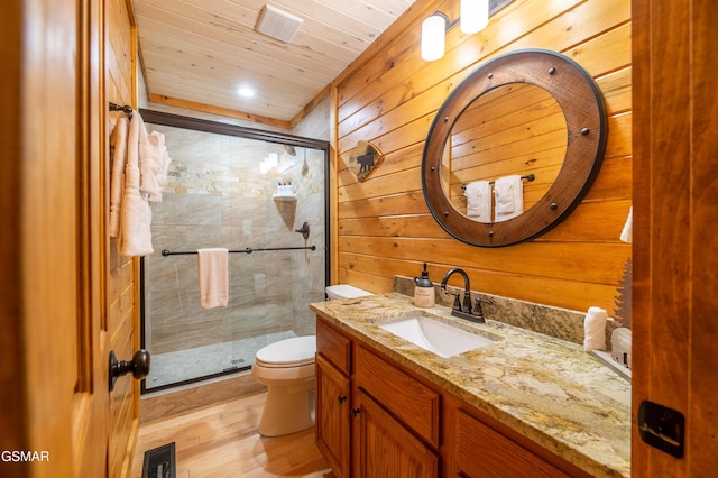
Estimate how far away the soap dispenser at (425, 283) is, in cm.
146.8
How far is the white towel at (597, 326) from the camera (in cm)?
91.2
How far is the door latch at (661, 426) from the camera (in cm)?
38.3
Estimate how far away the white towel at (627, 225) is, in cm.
78.7
